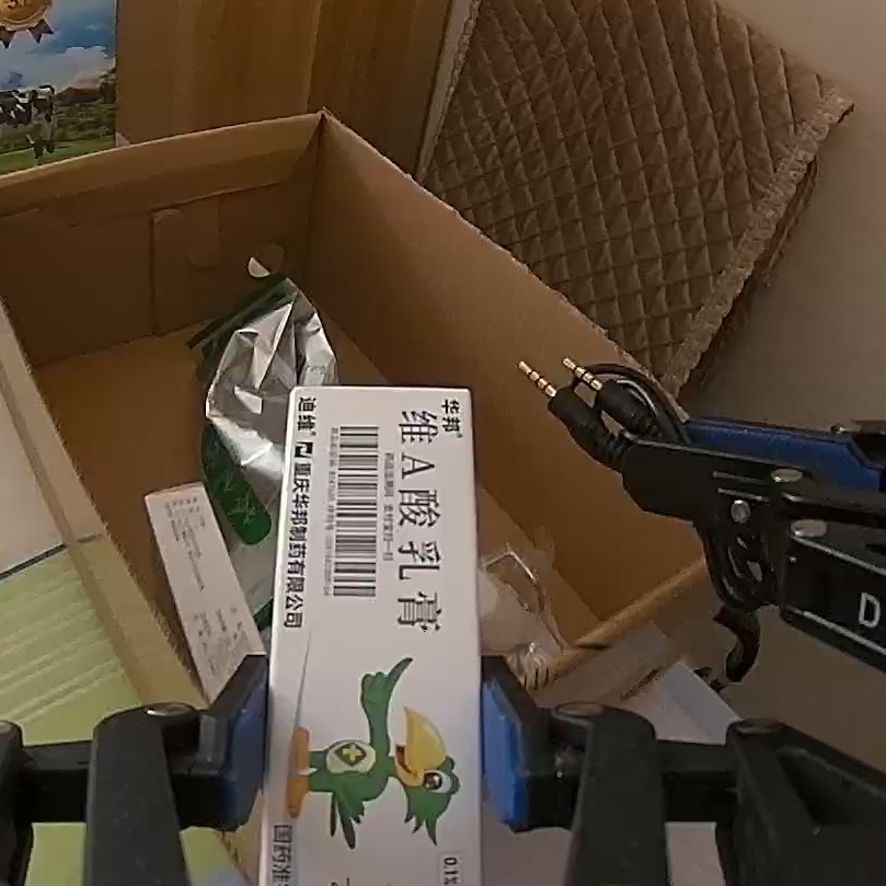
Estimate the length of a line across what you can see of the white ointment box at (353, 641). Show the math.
True span ≈ 3.7 cm
Edge pixels: (272, 641), (479, 643)
Span in pixels = √((479 - 272)² + (643 - 641)²) = 207 px
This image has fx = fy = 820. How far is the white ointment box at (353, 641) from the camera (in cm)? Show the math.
Depth = focal length · true span / span in pixels = 820 · 3.7 / 207 = 14.7 cm
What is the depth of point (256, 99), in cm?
79.7
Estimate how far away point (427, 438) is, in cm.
16.3
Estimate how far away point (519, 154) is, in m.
0.813
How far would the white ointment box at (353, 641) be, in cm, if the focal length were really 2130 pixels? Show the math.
Depth = focal length · true span / span in pixels = 2130 · 3.7 / 207 = 38.1 cm
